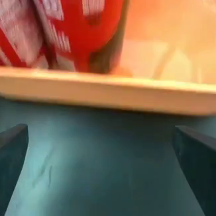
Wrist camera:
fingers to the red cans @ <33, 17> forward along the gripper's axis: 6.0 cm.
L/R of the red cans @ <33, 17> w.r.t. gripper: Left.
